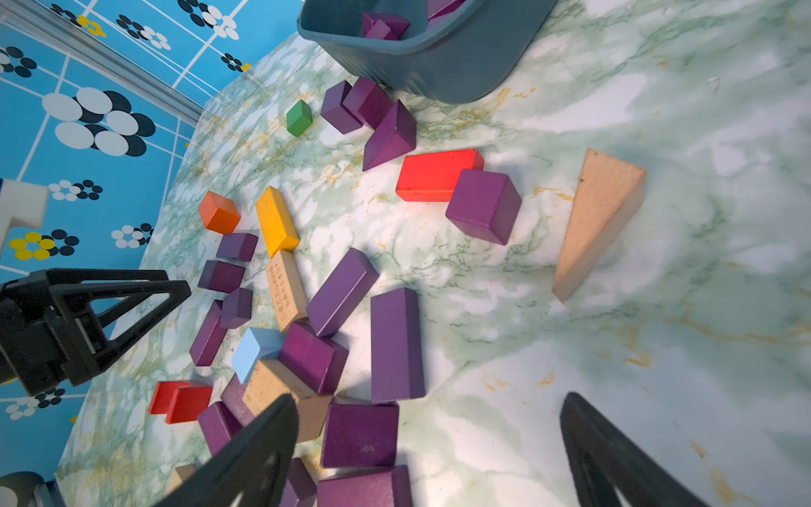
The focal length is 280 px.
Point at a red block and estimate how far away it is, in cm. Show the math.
Position in the image: (429, 175)
Endpoints: (437, 153), (442, 201)
Size in pixels = √((442 - 437)² + (201 - 153)²) = 48 px
Real size ≈ 3.3 cm
Distance = focal length · real size / size in pixels = 280 · 3.3 / 48 = 19.2 cm
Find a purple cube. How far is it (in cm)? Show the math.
Position in the image: (485, 199)
Endpoints: (453, 193), (516, 215)
Size in pixels = √((516 - 453)² + (215 - 193)²) = 67 px
Real size ≈ 3.8 cm
Distance = focal length · real size / size in pixels = 280 · 3.8 / 67 = 15.9 cm
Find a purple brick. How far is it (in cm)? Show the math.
Position in the image: (353, 277)
Endpoints: (313, 329), (367, 258)
Size in pixels = √((367 - 313)² + (329 - 258)²) = 89 px
Real size ≈ 6.3 cm
Distance = focal length · real size / size in pixels = 280 · 6.3 / 89 = 19.8 cm
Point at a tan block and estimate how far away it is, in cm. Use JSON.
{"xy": [274, 381], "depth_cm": 19.2}
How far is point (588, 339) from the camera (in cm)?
13.2
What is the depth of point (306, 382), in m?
0.197
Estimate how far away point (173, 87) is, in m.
0.627
